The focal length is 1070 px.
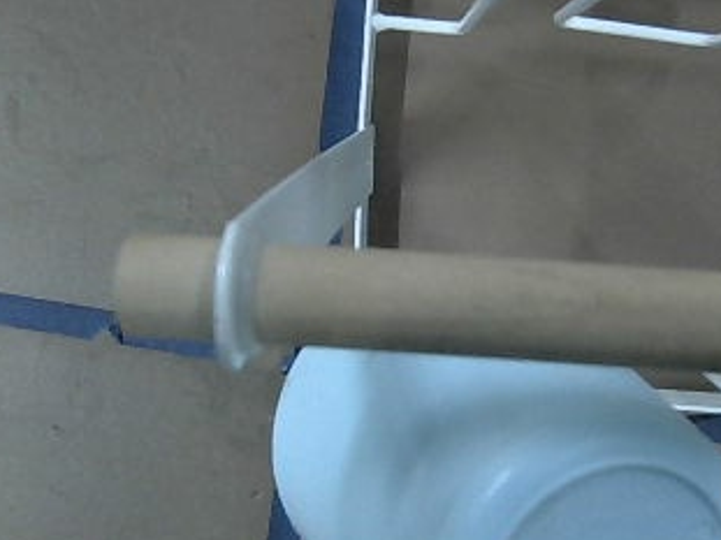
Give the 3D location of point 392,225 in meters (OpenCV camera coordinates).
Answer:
(0.009, -0.013, 0.308)

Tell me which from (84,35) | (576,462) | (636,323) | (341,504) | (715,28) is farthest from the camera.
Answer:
(84,35)

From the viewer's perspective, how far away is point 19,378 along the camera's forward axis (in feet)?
1.102

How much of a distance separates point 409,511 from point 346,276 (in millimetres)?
48

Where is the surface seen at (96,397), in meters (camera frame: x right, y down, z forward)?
(-0.079, 0.039, 0.334)

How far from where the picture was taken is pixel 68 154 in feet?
1.045

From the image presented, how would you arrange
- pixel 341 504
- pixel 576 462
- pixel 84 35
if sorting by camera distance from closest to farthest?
1. pixel 576 462
2. pixel 341 504
3. pixel 84 35

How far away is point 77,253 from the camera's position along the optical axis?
325 millimetres

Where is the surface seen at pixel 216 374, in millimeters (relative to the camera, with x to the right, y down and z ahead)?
(-43, 31, 327)

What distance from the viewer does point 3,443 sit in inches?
13.43

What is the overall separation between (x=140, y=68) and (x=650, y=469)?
8.11 inches

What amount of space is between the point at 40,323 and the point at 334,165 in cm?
12.8

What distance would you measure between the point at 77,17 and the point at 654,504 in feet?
0.732

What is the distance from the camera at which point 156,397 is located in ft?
1.086

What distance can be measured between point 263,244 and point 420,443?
0.162ft

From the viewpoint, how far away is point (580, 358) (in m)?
0.133

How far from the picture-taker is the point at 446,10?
0.963 feet

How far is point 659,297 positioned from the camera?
0.429 ft

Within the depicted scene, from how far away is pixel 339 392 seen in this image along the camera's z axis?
0.667 ft

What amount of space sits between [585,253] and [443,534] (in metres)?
0.160

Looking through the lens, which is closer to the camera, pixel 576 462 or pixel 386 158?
pixel 576 462

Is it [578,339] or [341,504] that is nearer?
[578,339]

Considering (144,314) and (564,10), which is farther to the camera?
(564,10)
